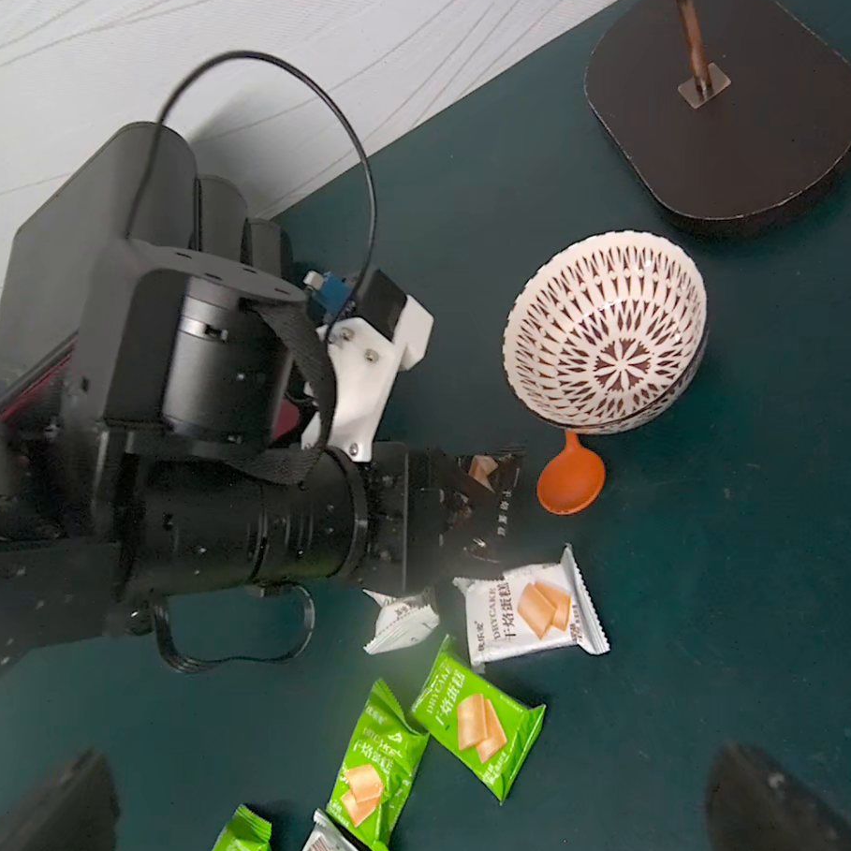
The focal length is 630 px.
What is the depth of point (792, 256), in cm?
36.7
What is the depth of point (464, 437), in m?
0.44
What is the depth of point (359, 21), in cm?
53.5
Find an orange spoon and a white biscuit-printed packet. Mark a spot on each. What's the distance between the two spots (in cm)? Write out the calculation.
Orange spoon: at (569, 485), depth: about 38.0 cm
White biscuit-printed packet: at (532, 609), depth: about 36.1 cm
Gap across the image: about 7.0 cm
Depth gap = 38.0 - 36.1 = 1.9 cm
Straight-line distance = sqrt(gap across the image^2 + depth gap^2) = sqrt(7.0^2 + 1.9^2) = 7.3 cm
